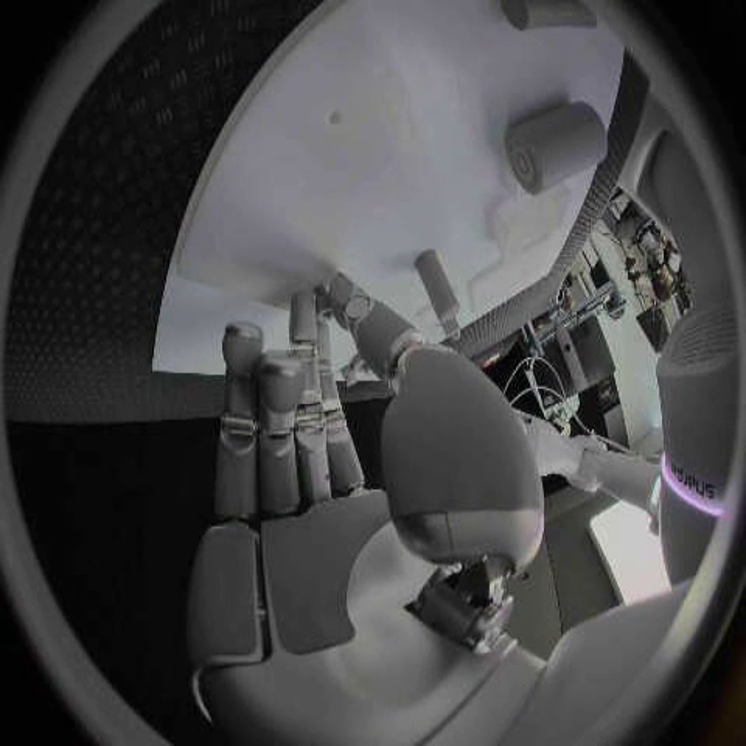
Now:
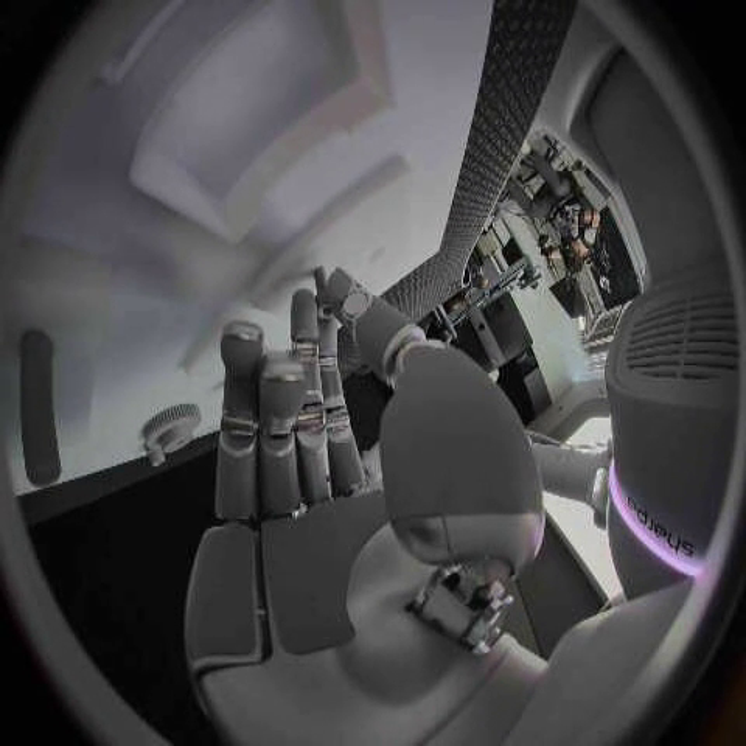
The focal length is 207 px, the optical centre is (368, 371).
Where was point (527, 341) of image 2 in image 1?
[611, 369]
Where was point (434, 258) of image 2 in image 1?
[543, 279]
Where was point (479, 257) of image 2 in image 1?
[568, 278]
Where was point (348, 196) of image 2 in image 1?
[526, 247]
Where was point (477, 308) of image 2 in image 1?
[565, 328]
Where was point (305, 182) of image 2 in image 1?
[517, 241]
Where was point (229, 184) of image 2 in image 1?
[501, 237]
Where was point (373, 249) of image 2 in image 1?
[521, 272]
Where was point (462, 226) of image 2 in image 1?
[563, 258]
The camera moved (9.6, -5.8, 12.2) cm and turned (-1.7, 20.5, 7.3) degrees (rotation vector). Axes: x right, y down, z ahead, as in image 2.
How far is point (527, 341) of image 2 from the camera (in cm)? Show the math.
Same point in image 1: (611, 369)
Lens distortion: too large to triangulate
Estimated depth ≈ 105.2 cm
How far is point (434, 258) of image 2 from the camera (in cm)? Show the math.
Same point in image 1: (543, 279)
Lens distortion: too large to triangulate
Estimated depth ≈ 26.4 cm
